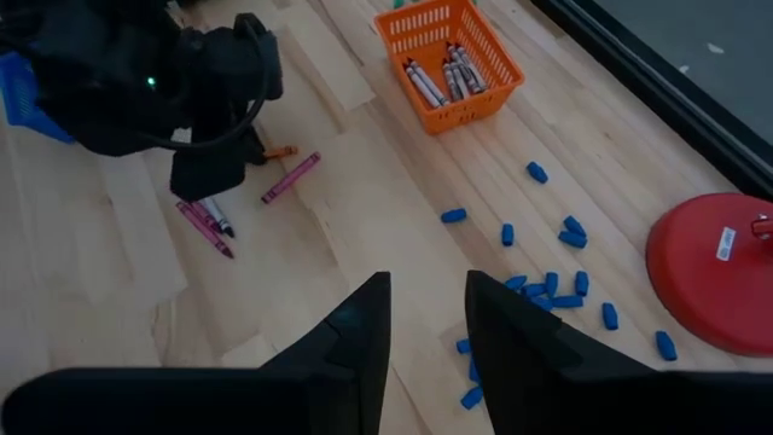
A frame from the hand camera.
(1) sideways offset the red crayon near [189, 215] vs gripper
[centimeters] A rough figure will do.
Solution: 22 cm to the left
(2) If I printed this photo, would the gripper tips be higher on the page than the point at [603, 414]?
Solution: yes
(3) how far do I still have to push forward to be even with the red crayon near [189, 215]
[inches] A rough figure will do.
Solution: roughly 11 in
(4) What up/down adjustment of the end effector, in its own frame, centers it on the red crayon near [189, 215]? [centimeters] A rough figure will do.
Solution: 9 cm down
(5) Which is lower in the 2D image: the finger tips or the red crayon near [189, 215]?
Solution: the finger tips
